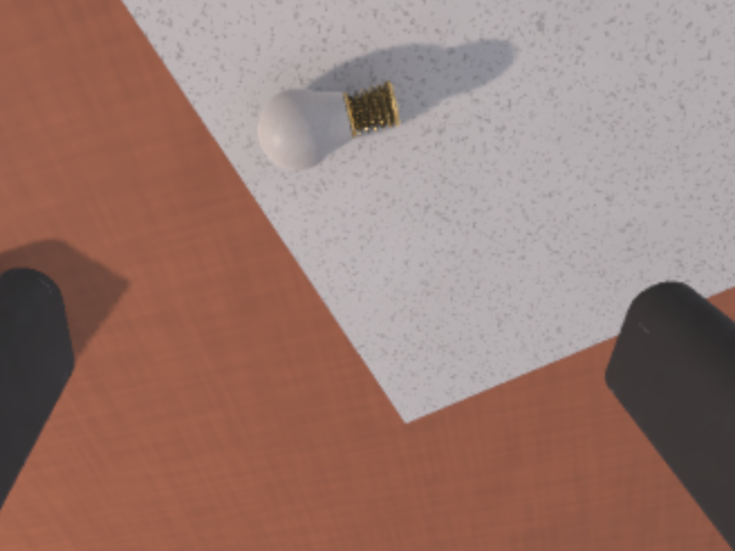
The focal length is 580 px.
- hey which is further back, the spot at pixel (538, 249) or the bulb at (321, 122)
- Probably the spot at pixel (538, 249).
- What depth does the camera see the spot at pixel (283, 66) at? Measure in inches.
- It's 5.8 inches away.
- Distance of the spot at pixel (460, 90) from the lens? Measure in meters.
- It's 0.157 meters away.
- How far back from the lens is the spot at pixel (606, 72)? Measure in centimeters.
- It's about 16.0 centimeters away.
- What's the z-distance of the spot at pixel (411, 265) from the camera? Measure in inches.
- Its depth is about 7.1 inches.
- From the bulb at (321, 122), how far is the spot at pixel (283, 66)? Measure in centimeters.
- Just about 2.2 centimeters.
